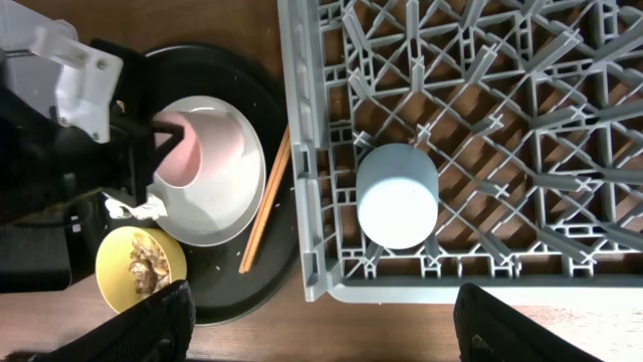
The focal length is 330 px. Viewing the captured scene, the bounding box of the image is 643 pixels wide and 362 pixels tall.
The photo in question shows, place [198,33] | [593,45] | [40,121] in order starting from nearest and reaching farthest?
[40,121] → [593,45] → [198,33]

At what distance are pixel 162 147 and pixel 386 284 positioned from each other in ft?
0.869

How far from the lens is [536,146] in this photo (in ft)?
1.019

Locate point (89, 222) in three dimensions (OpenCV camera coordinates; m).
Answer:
(-0.338, 0.063, 0.477)

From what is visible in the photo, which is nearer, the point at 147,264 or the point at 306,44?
the point at 306,44

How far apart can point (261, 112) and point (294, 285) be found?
216mm

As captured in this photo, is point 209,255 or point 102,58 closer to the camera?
point 102,58

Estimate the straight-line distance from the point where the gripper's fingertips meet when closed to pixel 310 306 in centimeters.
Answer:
32.4

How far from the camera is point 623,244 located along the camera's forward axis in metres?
0.289

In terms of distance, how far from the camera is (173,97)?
1.428ft

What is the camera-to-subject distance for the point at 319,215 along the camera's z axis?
312mm

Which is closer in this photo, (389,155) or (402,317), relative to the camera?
(389,155)

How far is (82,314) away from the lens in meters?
0.504

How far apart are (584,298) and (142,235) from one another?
494 millimetres

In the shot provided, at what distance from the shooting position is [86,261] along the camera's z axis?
0.477 metres

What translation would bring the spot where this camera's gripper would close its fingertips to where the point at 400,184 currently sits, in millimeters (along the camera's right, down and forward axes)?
(59, -32, 139)

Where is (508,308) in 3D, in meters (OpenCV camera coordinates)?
(0.045, 0.030, 0.076)

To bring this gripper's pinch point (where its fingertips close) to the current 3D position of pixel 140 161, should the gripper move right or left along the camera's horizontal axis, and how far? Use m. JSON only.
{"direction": "left", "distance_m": 0.152}

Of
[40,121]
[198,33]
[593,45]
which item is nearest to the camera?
[40,121]

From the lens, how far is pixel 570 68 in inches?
11.89

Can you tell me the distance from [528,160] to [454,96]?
3.78 inches

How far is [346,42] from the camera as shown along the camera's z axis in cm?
35.4

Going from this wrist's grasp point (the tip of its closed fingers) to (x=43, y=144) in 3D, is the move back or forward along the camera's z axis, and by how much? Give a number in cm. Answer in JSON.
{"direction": "forward", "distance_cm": 13.0}

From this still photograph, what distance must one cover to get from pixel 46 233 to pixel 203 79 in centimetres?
37.1

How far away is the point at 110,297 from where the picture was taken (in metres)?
0.428

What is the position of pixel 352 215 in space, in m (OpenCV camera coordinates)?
(0.038, 0.041, 0.371)

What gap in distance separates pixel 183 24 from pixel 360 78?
28.9 centimetres
